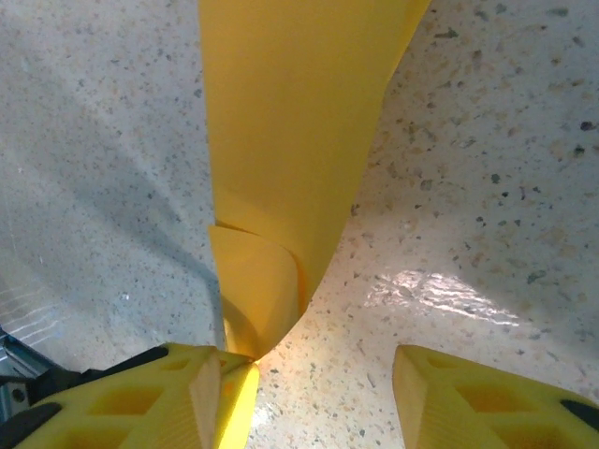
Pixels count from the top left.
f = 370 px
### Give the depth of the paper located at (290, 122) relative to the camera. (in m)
0.12 m.

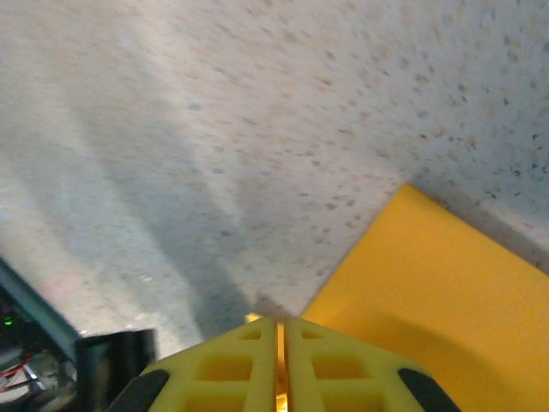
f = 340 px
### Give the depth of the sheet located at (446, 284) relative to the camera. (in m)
0.13 m.

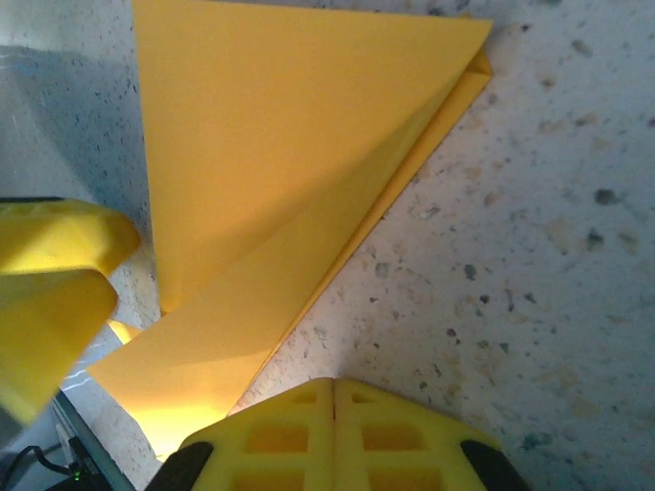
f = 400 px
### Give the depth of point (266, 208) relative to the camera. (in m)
0.09 m.

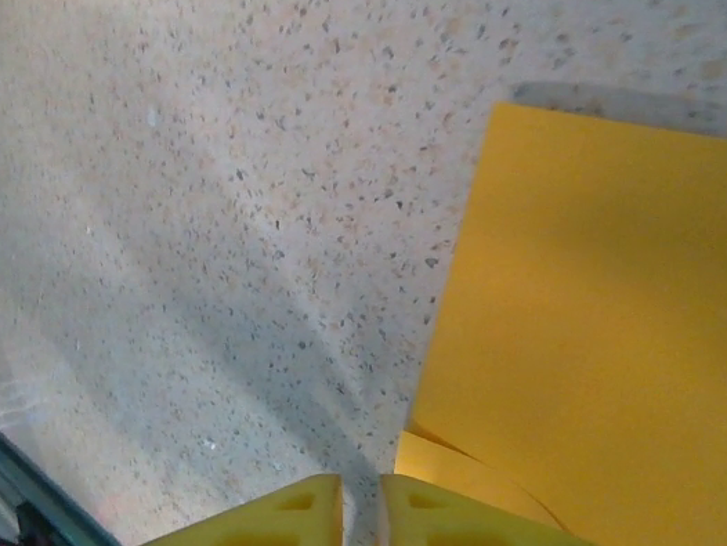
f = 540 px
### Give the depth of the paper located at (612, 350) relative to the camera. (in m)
0.13 m.

